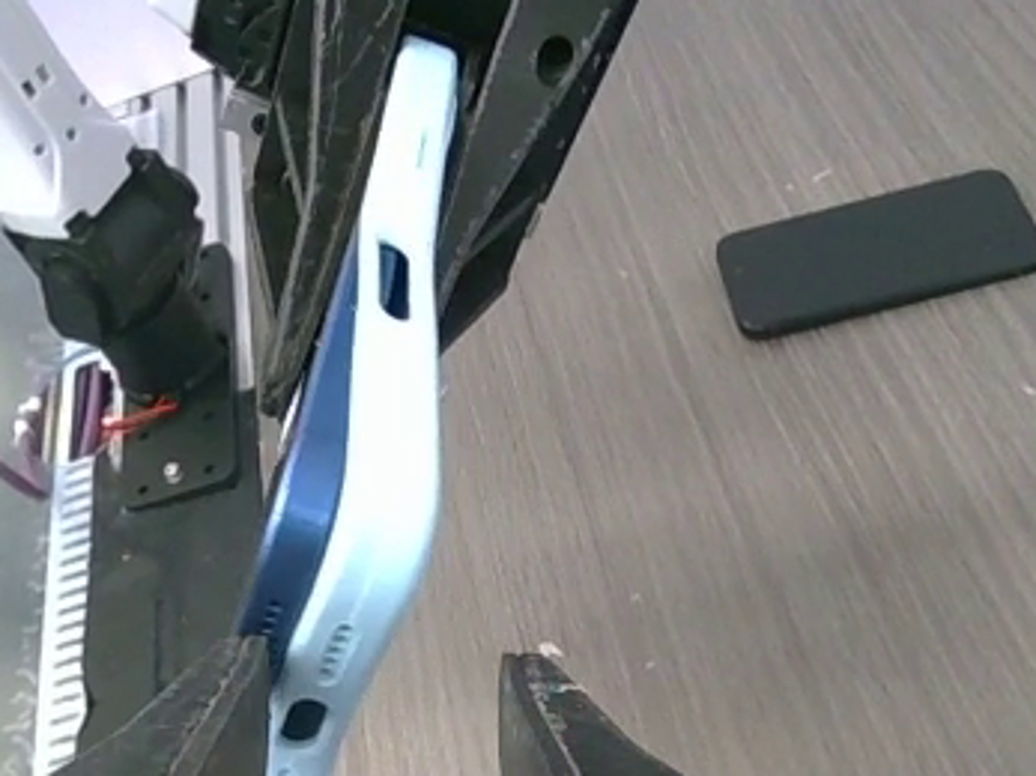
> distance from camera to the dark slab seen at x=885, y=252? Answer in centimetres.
Approx. 57.6cm.
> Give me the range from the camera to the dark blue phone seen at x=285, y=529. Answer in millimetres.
Approx. 144mm.
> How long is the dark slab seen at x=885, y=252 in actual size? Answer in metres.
Approx. 0.147m.
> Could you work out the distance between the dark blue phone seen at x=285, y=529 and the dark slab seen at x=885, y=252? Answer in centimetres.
Approx. 52.0cm.
